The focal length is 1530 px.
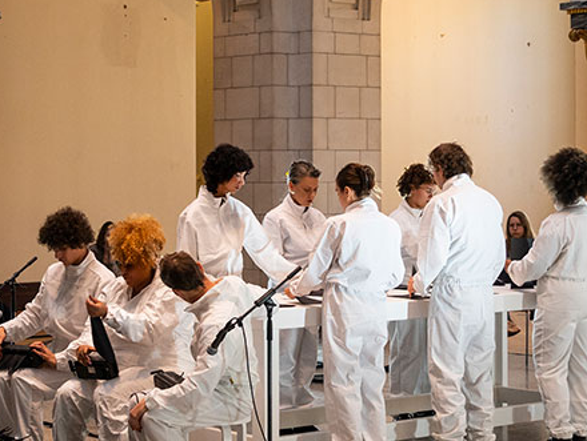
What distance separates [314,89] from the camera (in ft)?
37.9

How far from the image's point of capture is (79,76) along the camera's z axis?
44.3 feet

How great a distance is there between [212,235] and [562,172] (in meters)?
1.81

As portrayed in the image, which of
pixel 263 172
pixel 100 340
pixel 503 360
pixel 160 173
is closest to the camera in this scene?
pixel 100 340

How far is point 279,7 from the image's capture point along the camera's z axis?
11539 millimetres

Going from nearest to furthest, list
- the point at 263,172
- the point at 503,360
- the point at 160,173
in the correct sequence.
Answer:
the point at 503,360 → the point at 263,172 → the point at 160,173

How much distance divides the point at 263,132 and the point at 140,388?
5.73m

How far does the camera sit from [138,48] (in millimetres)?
13949

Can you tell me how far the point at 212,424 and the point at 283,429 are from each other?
1.44 meters

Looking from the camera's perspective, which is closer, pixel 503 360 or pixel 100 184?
pixel 503 360

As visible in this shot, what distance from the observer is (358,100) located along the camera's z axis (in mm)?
11832

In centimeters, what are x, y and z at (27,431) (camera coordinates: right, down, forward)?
(-113, 90, 648)

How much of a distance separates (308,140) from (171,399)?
19.6 ft

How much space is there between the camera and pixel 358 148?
11828mm

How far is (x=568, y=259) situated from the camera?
7.20 metres

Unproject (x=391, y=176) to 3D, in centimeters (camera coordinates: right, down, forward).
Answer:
(104, -47, 1637)

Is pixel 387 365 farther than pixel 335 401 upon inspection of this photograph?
Yes

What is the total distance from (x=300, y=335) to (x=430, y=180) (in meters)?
1.09

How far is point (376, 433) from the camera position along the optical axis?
6.57 m

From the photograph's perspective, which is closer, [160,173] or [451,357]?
[451,357]

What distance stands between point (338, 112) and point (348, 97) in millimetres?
166

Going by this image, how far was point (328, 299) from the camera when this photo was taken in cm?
658

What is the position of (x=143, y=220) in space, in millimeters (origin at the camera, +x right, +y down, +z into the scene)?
(-606, 0, 6166)
